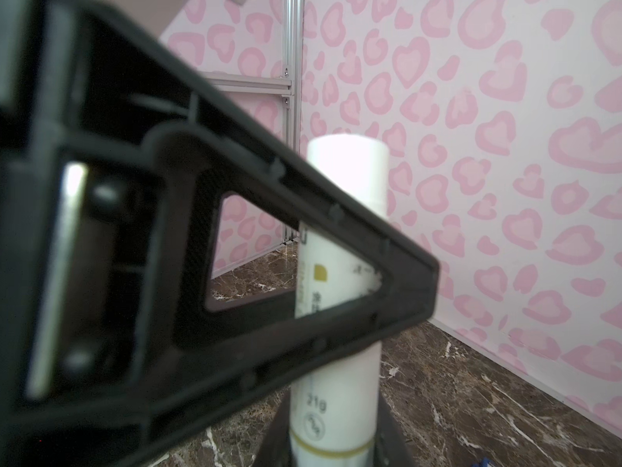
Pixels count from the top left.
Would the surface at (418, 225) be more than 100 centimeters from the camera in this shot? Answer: no
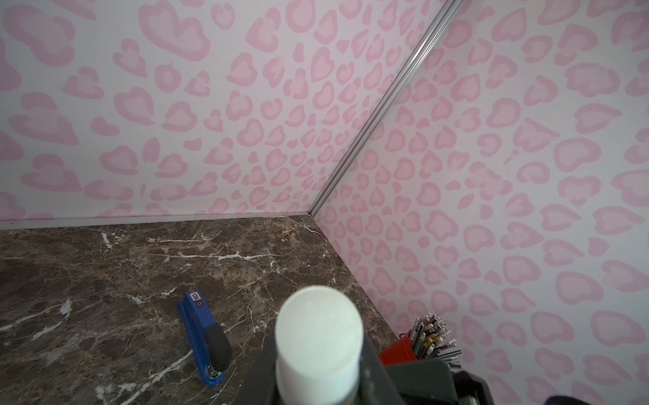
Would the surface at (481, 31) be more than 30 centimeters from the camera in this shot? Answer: yes
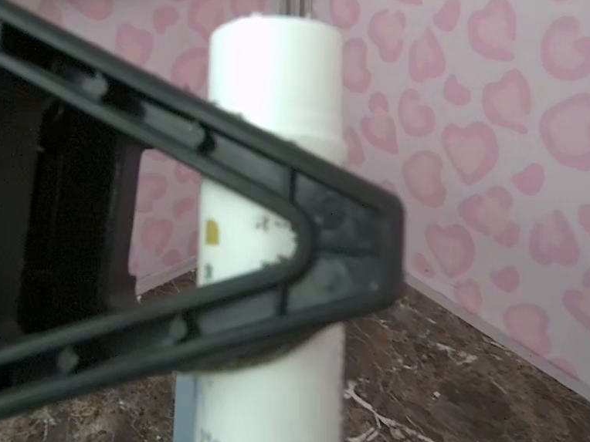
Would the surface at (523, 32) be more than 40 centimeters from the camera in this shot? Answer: yes
